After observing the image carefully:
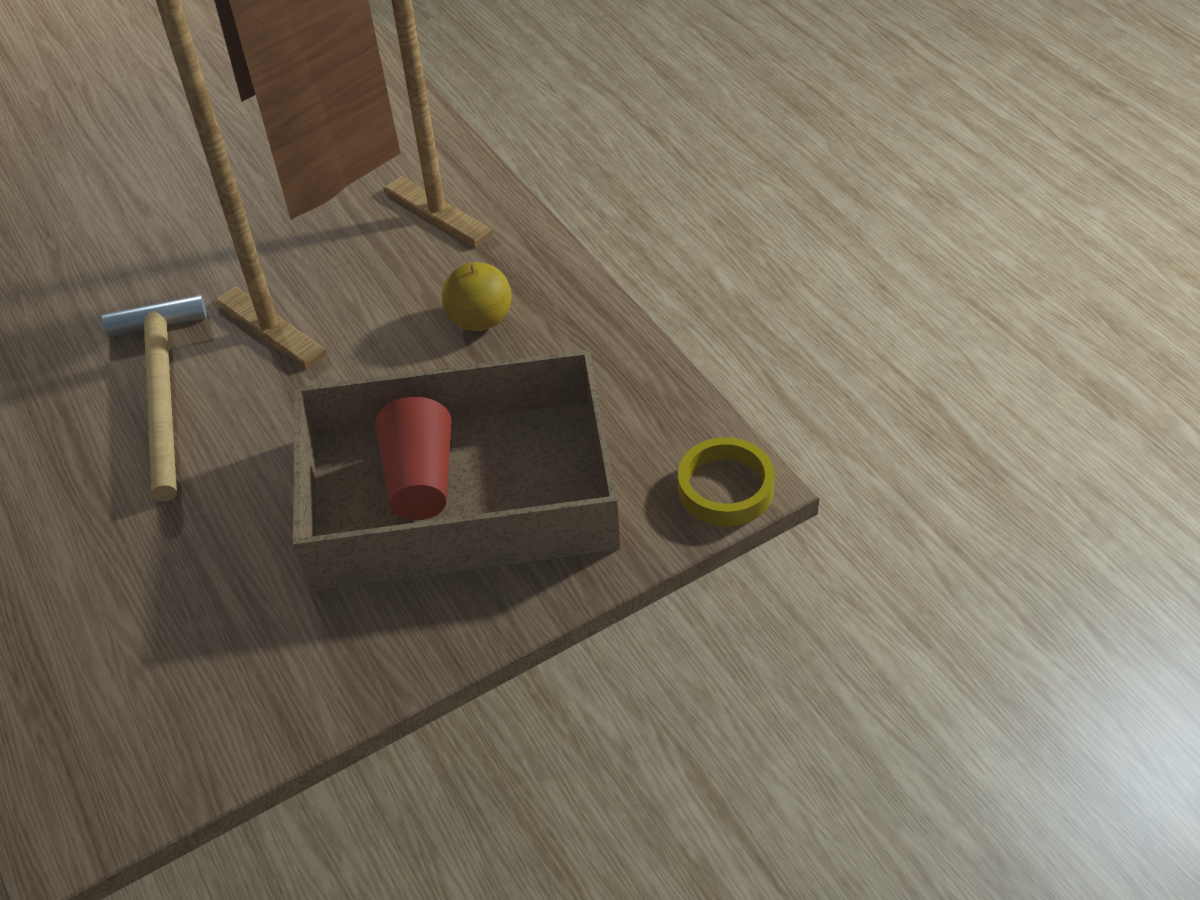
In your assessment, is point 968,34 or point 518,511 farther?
point 968,34

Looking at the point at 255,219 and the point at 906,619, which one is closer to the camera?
the point at 255,219

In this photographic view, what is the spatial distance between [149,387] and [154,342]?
0.219ft

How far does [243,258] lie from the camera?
1.480m

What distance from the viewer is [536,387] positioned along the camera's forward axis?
1448 millimetres

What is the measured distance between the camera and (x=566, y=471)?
4.643ft

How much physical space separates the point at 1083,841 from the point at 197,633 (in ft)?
3.871

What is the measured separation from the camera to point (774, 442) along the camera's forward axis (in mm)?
2295

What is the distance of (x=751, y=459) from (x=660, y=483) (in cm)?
9.4

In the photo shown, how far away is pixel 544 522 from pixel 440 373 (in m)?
0.212

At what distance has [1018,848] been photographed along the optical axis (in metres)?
1.821

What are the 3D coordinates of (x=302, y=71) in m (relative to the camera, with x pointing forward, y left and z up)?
(1.398, 0.297, 0.378)

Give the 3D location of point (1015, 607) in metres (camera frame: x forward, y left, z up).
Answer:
(2.063, -0.613, -0.232)

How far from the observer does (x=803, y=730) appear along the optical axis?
6.389 feet

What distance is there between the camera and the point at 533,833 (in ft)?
6.121

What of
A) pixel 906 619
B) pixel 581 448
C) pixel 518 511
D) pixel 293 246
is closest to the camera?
pixel 518 511

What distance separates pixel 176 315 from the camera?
1.570m

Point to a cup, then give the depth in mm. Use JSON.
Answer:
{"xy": [415, 455], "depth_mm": 1347}
